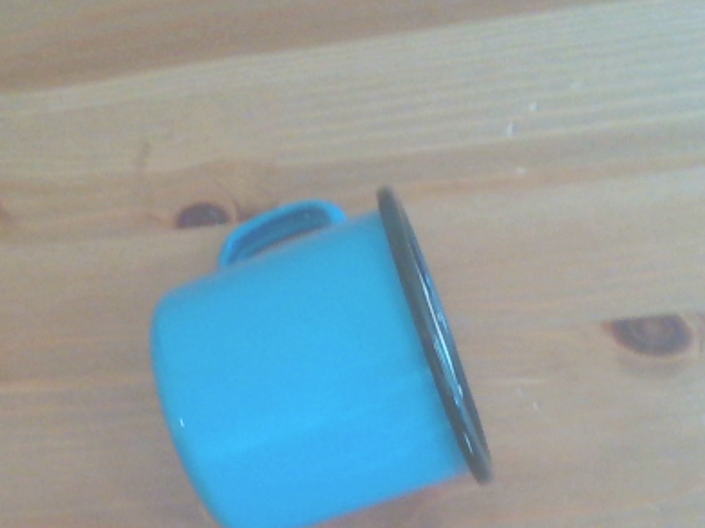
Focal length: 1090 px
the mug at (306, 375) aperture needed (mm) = 82
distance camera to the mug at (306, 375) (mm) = 291
